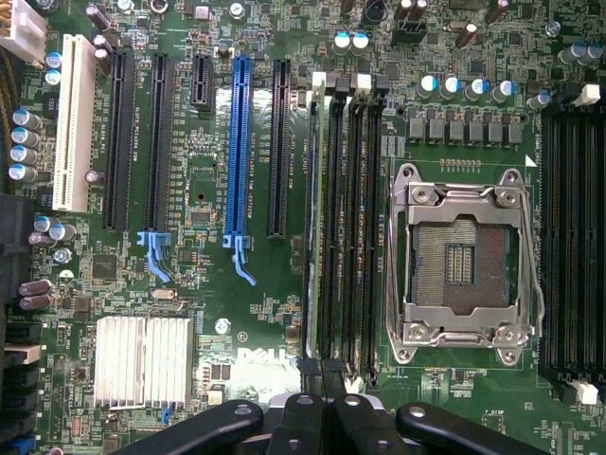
The camera's distance to pixel 326,43 comes out to 200 millimeters.
Straight-line distance, pixel 15,131 to pixel 326,43: 165 millimeters.
The camera is separated from the empty CPU socket at pixel 464,262 by 194 millimeters.
Between pixel 94,178 and pixel 236,440, the one that comes first in depth is pixel 236,440.
The depth of pixel 15,131 is 184 millimeters.
Relative to the camera, pixel 587,85 sits at a depth of 184 millimeters.
Measured from the camera, pixel 381,247 is 195 millimeters away.
